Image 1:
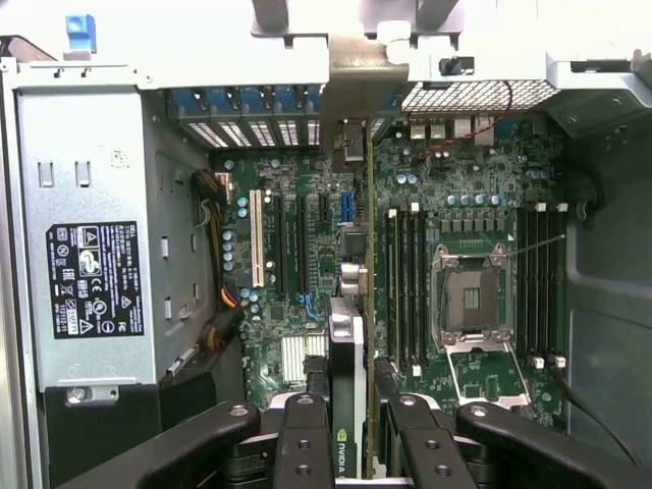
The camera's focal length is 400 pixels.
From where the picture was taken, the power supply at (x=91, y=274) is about 22.2cm away.
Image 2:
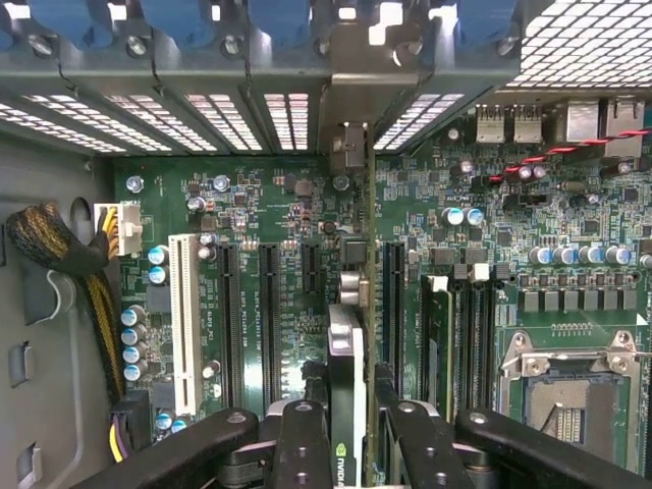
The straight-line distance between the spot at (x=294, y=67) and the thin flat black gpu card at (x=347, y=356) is 8.9cm.
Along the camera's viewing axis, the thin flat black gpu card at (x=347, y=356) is 13.3cm out.
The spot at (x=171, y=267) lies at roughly 18.7cm from the camera.
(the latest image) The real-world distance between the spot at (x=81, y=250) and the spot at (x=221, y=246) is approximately 6.6cm.
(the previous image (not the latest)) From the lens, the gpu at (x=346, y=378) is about 13.3cm away.
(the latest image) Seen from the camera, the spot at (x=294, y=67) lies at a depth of 8.9cm.
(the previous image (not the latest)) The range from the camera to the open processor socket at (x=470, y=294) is 37.5cm.
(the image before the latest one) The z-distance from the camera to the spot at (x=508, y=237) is 37.5cm.
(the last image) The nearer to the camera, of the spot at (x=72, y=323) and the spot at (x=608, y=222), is the spot at (x=72, y=323).
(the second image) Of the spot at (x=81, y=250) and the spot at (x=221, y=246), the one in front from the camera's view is the spot at (x=81, y=250).
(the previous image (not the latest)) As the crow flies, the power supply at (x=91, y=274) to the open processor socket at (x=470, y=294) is 30.9cm.
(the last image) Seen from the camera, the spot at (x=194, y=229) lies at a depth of 19.7cm.
